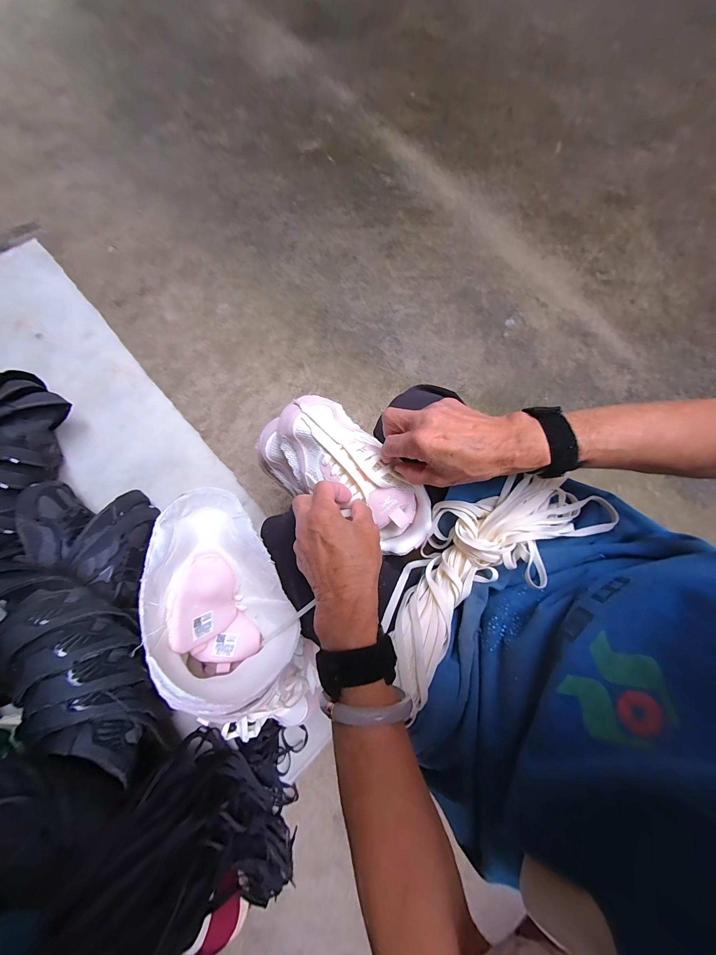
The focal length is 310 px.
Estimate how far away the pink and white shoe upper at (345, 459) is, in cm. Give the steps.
Opposite edges: (280, 412), (419, 547)
True size ~ 24.2 cm
Size in pixels = sqrt((419 - 280)**2 + (547 - 412)**2) = 194 px
Distance = focal length * true size / size in pixels = 310 * 24.2 / 194 = 38.7 cm
